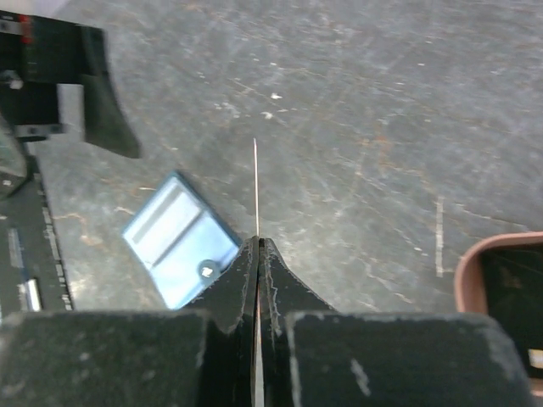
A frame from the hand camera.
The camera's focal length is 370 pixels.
how far away is the surface at [348, 283] from the camera in this shot
Reply in plain English.
The image puts the surface at [348, 283] at a depth of 330 mm.
The surface at [7, 156] from the surface at [86, 84], distance? Reply in plain English.
Taking depth into account, the surface at [7, 156] and the surface at [86, 84] are 113 mm apart.
Distance to the surface at [347, 42] exceeds distance to the surface at [474, 303] by how much? Reply in plain English.
Compared with the surface at [474, 303], the surface at [347, 42] is farther from the lens by 140 mm.
